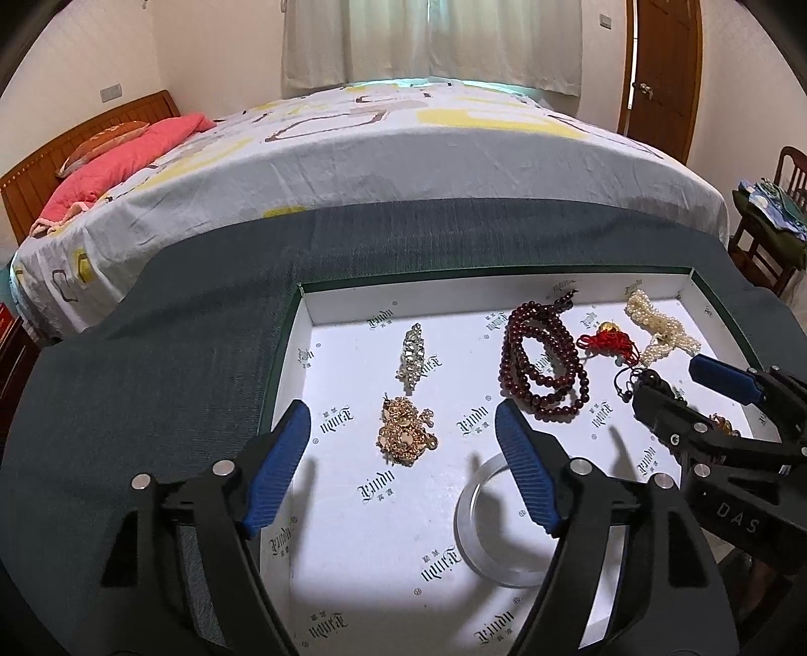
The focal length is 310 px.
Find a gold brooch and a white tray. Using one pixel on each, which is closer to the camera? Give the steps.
Gold brooch: at (404, 438), depth: about 14.3 cm
White tray: at (365, 570), depth: about 10.4 cm
Depths: 10.4 < 14.3
Answer: white tray
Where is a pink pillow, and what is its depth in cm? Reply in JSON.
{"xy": [180, 126], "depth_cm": 85.5}
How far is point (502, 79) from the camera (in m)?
1.20
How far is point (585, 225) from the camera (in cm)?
31.3
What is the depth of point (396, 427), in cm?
14.6
